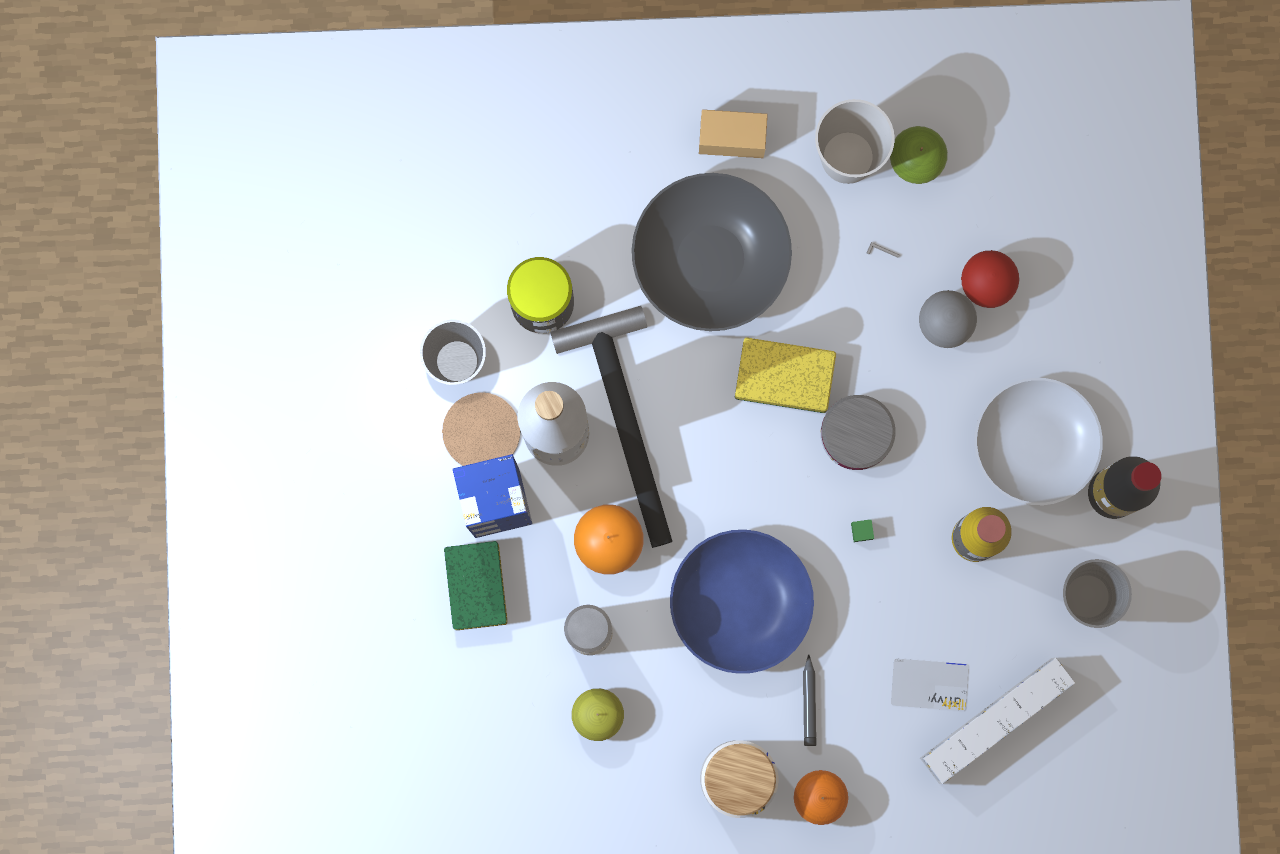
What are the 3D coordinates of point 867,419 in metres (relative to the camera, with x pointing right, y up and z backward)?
(0.261, 0.009, -3.429)

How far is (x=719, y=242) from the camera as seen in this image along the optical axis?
3.48 meters

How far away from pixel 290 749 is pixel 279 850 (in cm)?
11.5

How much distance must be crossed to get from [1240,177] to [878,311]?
1.13m

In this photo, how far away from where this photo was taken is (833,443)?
3426 mm

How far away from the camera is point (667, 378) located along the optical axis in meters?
3.47

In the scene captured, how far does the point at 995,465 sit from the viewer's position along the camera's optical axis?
11.310ft

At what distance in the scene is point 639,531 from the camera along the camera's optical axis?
11.144 feet

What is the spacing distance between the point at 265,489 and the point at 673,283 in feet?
1.74

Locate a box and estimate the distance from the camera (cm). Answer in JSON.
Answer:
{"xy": [733, 133], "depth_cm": 344.1}

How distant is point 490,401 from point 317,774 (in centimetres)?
47.3

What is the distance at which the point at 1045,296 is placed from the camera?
347.9 cm

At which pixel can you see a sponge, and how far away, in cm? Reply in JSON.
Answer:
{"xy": [785, 375], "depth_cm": 344.0}

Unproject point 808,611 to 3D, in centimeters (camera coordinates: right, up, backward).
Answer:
(19.2, -21.1, -340.7)

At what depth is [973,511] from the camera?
131.48 inches

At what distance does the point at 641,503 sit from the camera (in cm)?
343.3
